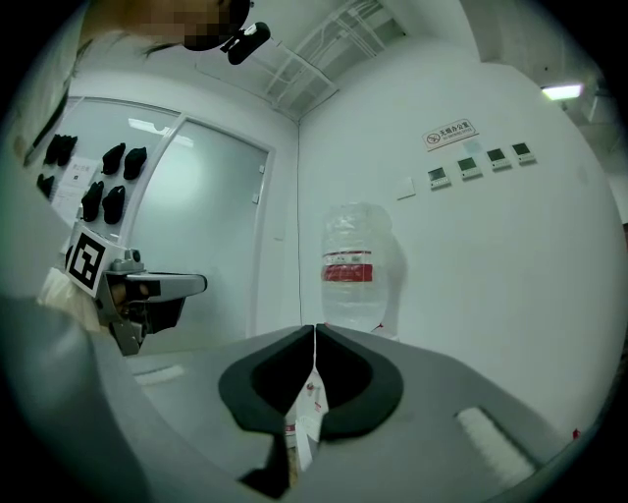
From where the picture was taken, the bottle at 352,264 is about 0.48 m away.
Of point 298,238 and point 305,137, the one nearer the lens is point 298,238.
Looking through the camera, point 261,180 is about 1.31 m away.
